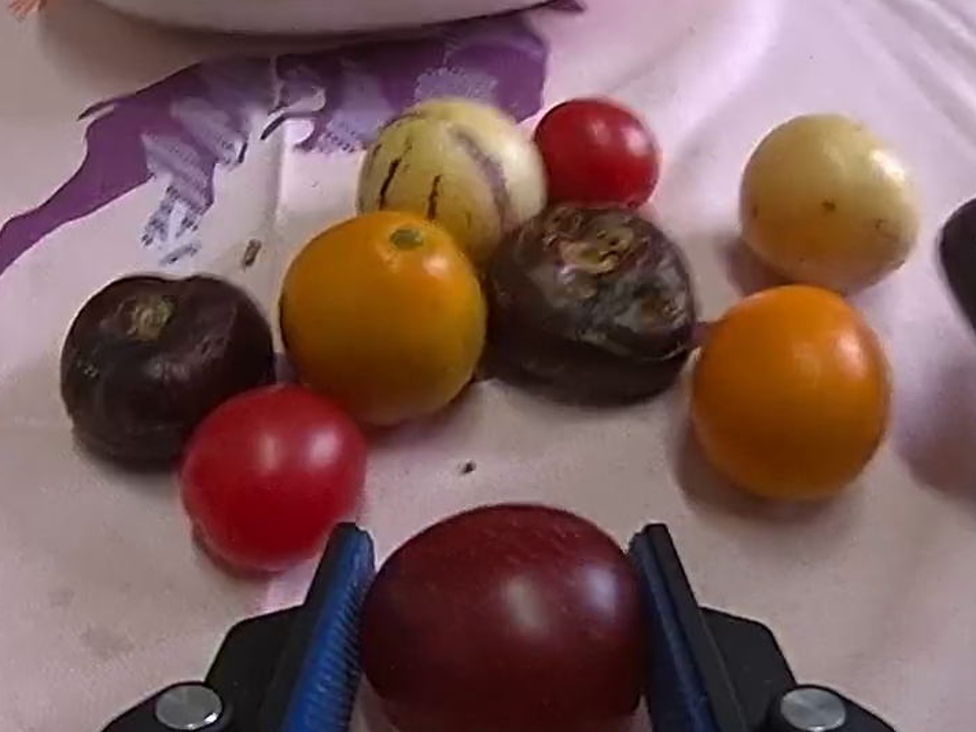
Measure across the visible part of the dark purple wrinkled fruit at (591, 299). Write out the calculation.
True span ~ 3.9 cm
Edge pixels: (591, 206), (591, 403)
Span in the image = 403 - 206 = 197 px
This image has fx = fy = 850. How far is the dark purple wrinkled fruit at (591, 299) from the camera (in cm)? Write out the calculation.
Depth = focal length * true span / span in the image = 850 * 3.9 / 197 = 16.8 cm
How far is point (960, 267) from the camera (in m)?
0.131
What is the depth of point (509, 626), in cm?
9.7
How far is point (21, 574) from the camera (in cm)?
13.1
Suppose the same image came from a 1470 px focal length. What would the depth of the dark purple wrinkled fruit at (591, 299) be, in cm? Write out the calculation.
Depth = focal length * true span / span in the image = 1470 * 3.9 / 197 = 29.1 cm
